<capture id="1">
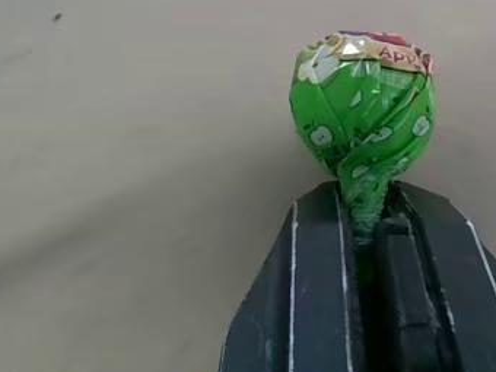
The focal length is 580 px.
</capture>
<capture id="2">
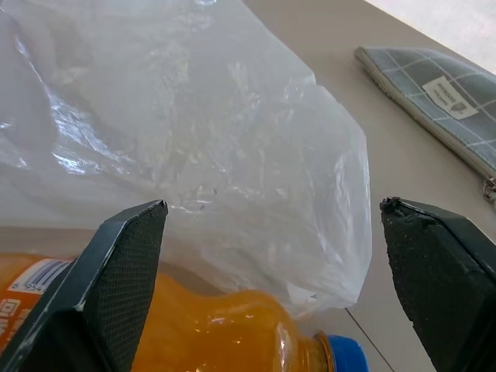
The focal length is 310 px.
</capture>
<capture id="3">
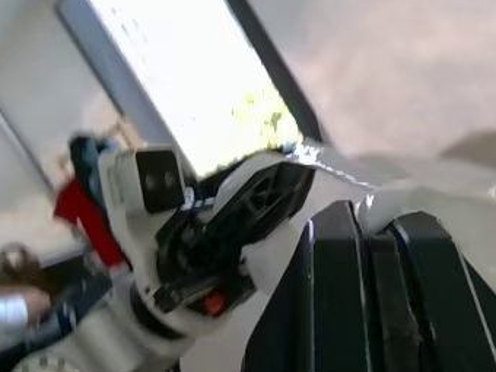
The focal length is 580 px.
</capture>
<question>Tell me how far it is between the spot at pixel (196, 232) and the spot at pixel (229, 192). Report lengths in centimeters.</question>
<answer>3.1 cm</answer>
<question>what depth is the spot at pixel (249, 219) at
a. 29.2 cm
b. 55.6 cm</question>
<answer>a</answer>
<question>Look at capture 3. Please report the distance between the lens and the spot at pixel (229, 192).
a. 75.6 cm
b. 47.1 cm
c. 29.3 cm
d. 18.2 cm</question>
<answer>c</answer>
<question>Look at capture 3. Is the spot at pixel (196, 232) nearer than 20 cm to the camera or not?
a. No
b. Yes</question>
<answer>a</answer>
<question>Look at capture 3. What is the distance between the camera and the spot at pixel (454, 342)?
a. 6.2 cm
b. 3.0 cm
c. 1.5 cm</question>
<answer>a</answer>
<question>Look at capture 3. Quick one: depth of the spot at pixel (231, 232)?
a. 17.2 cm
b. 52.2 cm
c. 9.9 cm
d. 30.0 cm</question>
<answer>d</answer>
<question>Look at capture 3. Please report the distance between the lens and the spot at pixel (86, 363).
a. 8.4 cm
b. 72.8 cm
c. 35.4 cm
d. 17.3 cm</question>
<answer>c</answer>
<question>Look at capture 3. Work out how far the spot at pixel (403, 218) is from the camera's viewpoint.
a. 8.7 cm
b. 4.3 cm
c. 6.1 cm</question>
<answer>a</answer>
